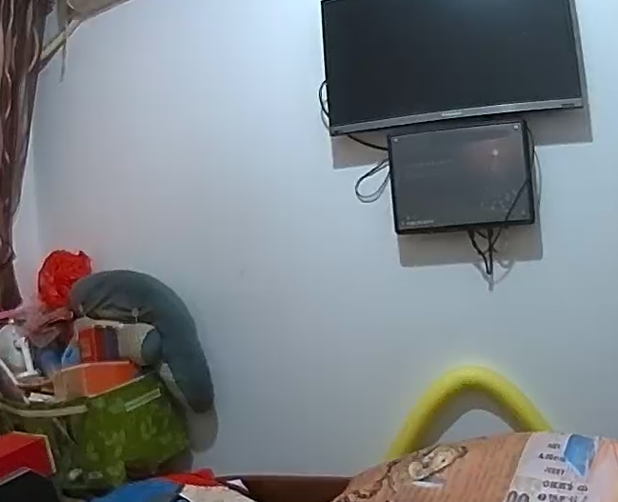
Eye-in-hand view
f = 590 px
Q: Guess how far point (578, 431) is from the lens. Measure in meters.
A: about 1.531 m
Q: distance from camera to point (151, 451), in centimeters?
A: about 178.4 cm
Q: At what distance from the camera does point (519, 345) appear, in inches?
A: about 62.7 in
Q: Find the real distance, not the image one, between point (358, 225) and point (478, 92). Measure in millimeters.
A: about 525 mm
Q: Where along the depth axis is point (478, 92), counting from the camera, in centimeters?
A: about 154.3 cm
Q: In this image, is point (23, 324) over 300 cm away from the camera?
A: no
